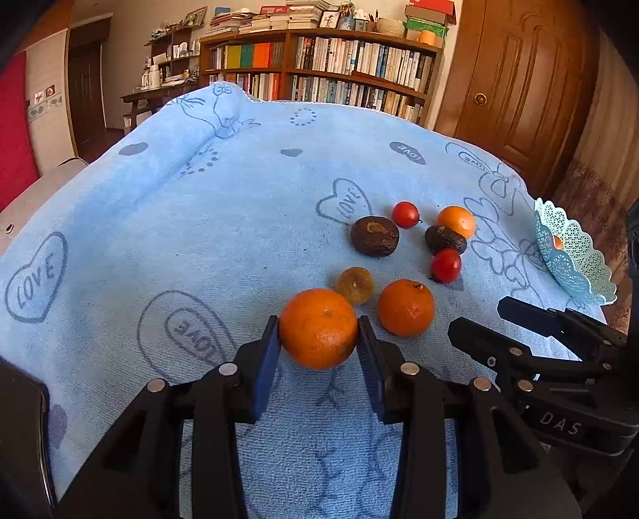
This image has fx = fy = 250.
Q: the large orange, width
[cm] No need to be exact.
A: Approx. 4 centimeters.
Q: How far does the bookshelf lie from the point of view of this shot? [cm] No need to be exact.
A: Approx. 104 centimeters.
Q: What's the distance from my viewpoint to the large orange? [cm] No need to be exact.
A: Approx. 10 centimeters.
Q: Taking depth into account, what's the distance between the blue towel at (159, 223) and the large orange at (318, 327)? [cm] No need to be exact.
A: Approx. 17 centimeters.
